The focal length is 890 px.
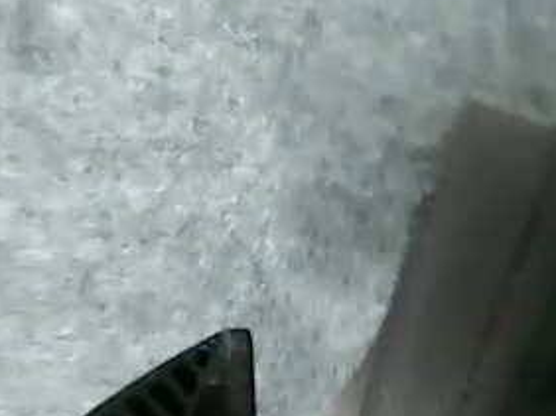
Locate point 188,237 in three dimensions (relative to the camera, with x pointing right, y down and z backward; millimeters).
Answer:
(-14, 5, -137)

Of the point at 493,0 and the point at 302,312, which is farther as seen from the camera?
the point at 302,312

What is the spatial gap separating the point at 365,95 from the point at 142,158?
0.109ft

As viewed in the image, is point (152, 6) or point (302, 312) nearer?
point (152, 6)

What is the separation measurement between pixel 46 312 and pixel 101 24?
0.05 metres

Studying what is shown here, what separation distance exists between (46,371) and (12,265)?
0.065 feet

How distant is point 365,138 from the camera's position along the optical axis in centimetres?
12.9

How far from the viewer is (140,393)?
117 millimetres

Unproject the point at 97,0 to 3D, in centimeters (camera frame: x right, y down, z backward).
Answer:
(-2.4, -2.7, -12.0)

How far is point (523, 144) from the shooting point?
4.95 inches

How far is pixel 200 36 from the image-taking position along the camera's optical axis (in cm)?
12.1

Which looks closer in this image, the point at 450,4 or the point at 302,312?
the point at 450,4

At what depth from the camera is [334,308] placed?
5.57 inches

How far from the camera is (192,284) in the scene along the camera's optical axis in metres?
0.14

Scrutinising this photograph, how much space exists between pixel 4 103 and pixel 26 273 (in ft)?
0.09

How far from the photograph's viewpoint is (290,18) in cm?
12.0

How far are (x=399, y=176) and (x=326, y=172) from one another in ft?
0.04

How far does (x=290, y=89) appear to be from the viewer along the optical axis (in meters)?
0.12

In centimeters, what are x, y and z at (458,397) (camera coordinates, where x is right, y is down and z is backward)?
(2.7, 2.9, -13.6)

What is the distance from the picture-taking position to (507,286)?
12.9 centimetres
